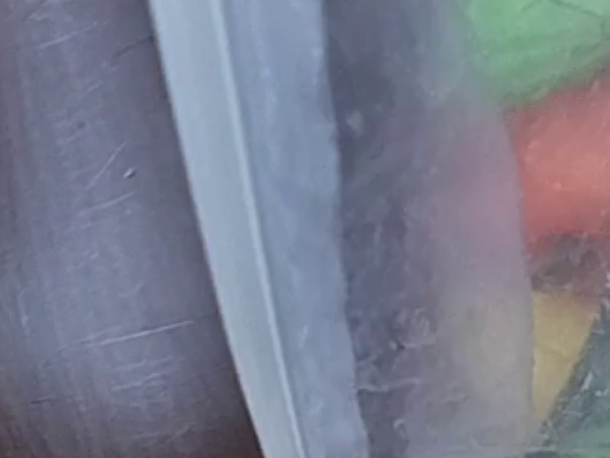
Input: What's the distance to pixel column 109, row 77 from the camera position in centimetres? Format: JSON
Output: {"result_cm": 23.4}
Input: For this image, determine the depth of pixel column 164, row 402. [centimetres] Format: JSON
Output: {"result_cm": 24.5}
Input: distance camera pixel column 126, row 117
[centimetres] Format: JSON
Output: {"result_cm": 23.5}
Input: Tell me the distance between the camera and pixel column 164, row 128. [centimetres] Format: JSON
Output: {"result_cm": 23.4}
Input: Give me the range from the camera to pixel column 115, row 284. [centimetres] Format: JSON
Output: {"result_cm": 24.2}
